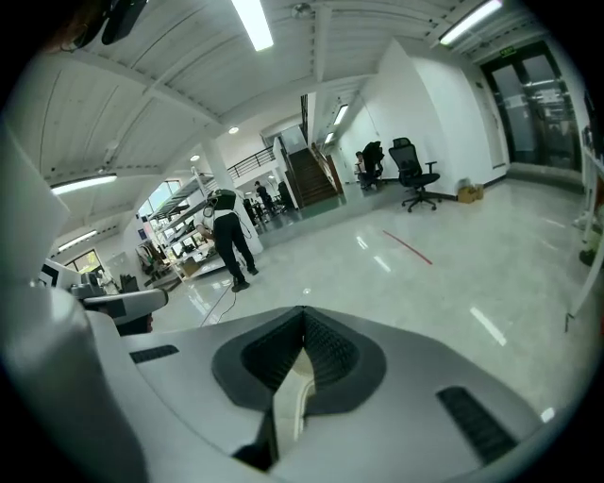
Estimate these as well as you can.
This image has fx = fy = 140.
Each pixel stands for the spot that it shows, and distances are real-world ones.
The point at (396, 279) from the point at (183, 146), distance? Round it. 14 ft
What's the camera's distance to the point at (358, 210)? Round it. 9 ft
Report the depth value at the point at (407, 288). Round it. 3 ft
